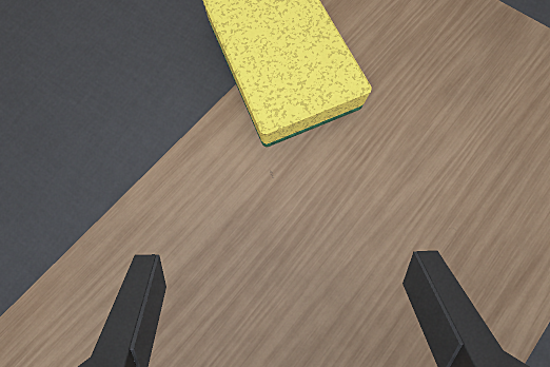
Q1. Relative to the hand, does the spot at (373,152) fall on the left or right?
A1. Right

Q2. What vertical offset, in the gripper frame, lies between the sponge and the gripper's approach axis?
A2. Up: 2.0 centimetres

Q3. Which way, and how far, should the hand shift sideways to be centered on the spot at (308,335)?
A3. Right: 2.1 centimetres

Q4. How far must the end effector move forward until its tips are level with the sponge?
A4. 14.8 centimetres

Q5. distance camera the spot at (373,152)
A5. 22.7 centimetres

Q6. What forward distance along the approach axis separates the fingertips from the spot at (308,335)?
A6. 3.6 centimetres

